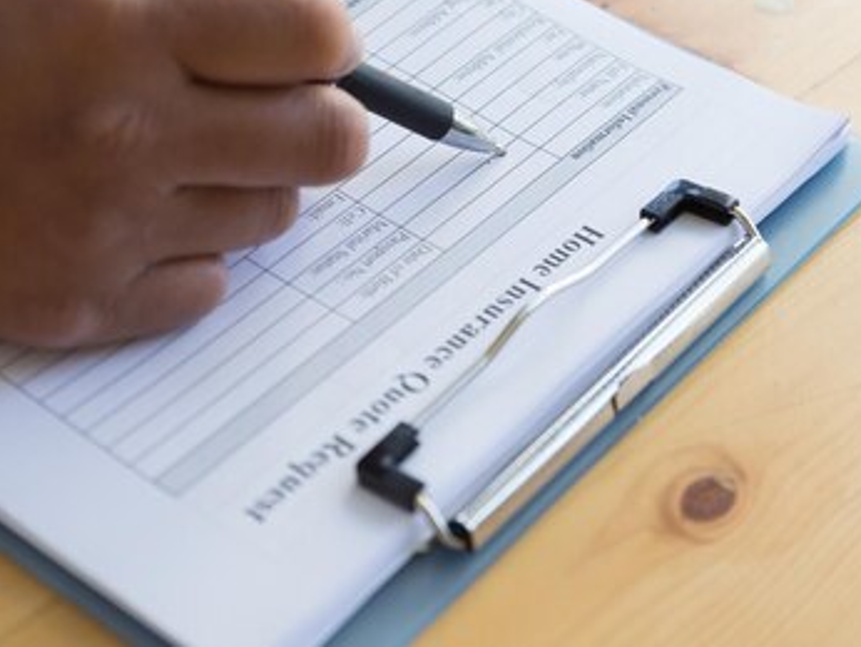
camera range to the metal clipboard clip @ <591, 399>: 58cm
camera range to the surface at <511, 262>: 61cm
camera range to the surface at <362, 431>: 57cm
